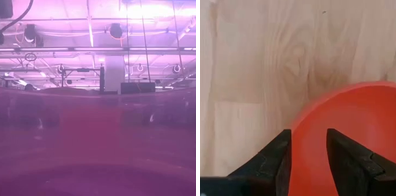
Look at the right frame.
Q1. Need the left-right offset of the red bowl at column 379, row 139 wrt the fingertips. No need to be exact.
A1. Should be 86mm to the right.

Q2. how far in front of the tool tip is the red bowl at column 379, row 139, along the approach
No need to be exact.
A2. Approx. 88mm.

